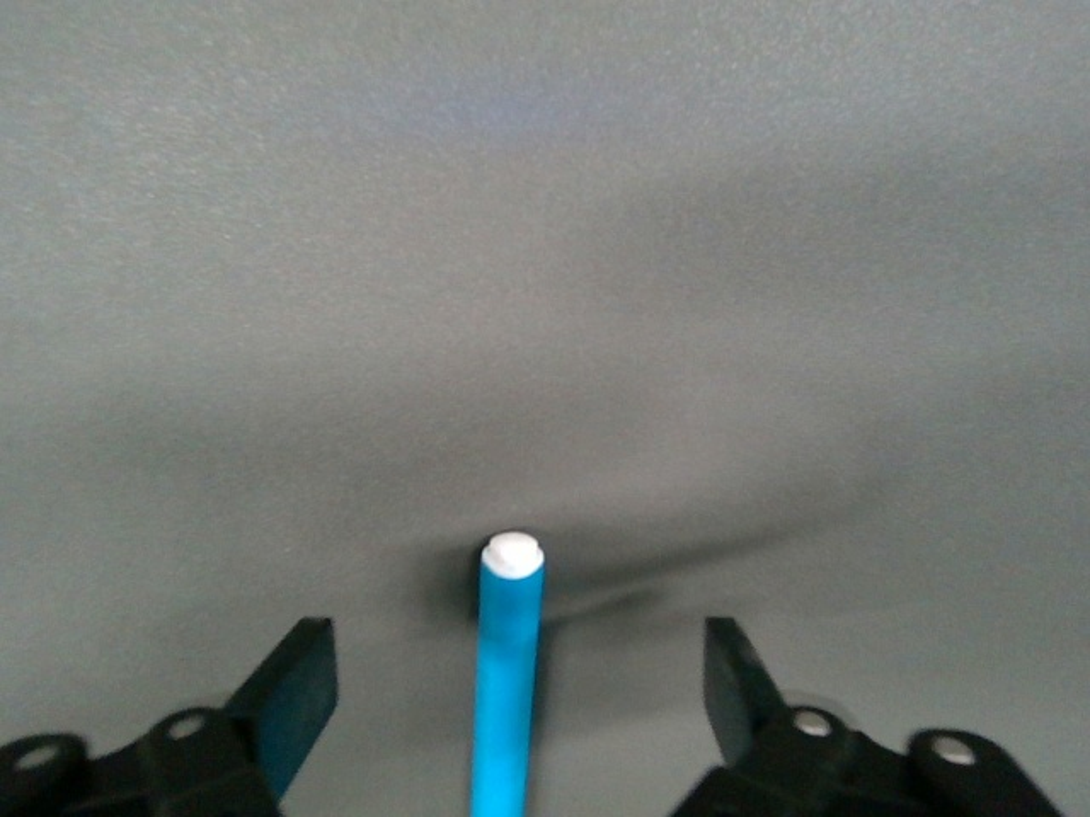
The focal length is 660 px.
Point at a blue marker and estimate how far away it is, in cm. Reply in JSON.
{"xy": [513, 560], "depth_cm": 16.3}
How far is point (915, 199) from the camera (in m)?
0.144
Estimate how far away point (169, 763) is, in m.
0.097
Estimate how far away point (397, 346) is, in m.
0.154
